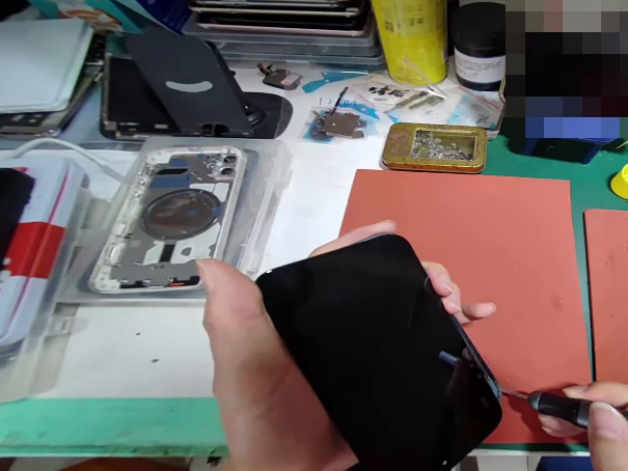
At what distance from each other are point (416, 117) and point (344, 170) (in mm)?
101

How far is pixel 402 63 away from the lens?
31.9cm

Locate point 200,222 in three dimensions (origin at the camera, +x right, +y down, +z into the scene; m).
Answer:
(-0.071, -0.014, 0.297)

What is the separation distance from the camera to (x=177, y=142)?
351 millimetres

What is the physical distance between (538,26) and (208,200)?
32.9cm

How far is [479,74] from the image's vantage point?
28.0 cm

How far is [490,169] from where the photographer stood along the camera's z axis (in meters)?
0.26

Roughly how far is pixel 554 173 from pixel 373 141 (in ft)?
0.57

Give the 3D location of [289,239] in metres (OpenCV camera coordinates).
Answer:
(-0.015, 0.003, 0.292)

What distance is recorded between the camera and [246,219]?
0.29m

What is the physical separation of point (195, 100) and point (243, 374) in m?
0.28

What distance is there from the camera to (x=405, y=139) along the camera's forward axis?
284mm

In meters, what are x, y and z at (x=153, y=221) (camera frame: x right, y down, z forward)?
(-0.101, -0.014, 0.311)

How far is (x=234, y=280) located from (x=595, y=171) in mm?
291

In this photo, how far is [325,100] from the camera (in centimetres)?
34.9

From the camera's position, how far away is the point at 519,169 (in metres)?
0.25

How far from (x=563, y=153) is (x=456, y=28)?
0.17m

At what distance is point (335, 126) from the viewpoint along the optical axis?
0.33 metres
